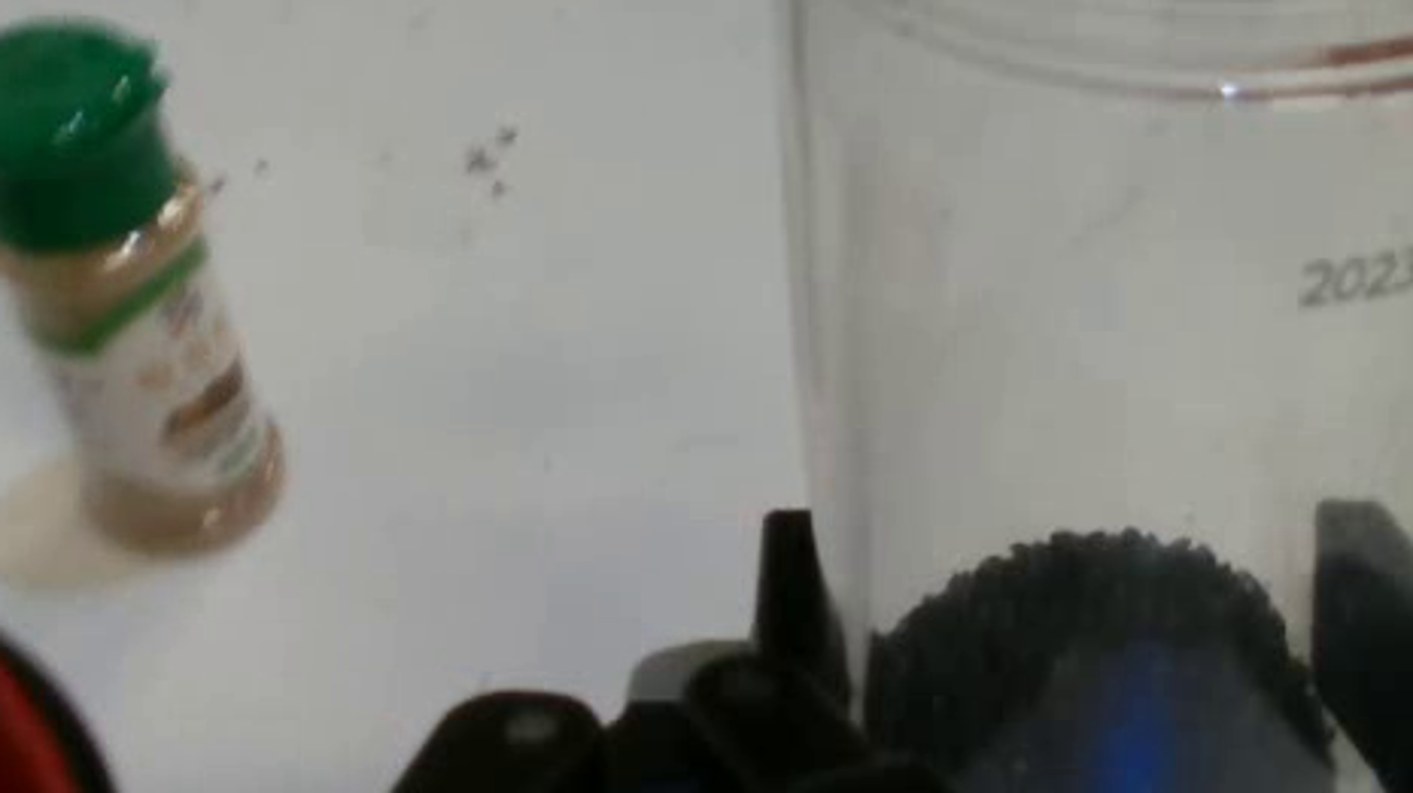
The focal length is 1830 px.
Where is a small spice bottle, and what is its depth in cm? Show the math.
Pixel: (86, 208)
Edge pixels: (24, 323), (206, 245)
Span in the image = sqrt((206 - 24)**2 + (323 - 245)**2) = 198 px
Actual span ~ 3.2 cm
Distance from the camera = focal length * actual span / span in the image = 1830 * 3.2 / 198 = 29.6 cm
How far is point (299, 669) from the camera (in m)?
0.33
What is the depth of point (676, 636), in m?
0.33
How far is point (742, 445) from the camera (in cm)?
36.7
